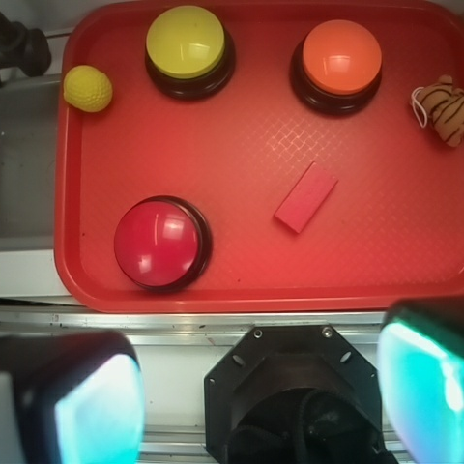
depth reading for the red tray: 11.5 in
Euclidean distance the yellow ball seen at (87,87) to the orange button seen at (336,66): 8.6 in
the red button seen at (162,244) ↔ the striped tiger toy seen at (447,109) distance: 10.7 in
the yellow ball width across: 1.7 in
